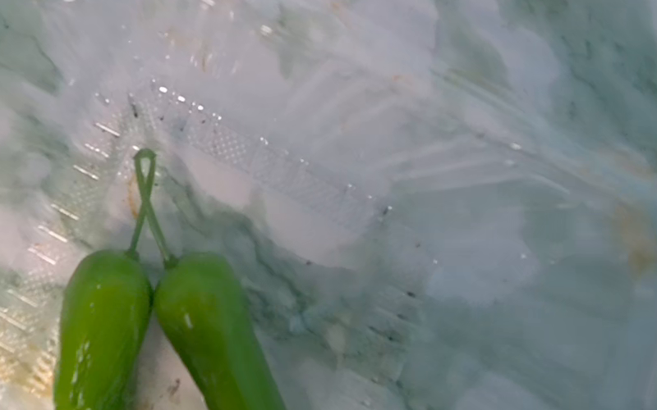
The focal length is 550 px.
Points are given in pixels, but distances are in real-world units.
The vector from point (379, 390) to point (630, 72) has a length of 109 millimeters.
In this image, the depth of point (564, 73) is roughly 175 millimeters.
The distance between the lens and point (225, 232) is 148 millimeters.
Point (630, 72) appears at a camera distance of 180 millimeters.
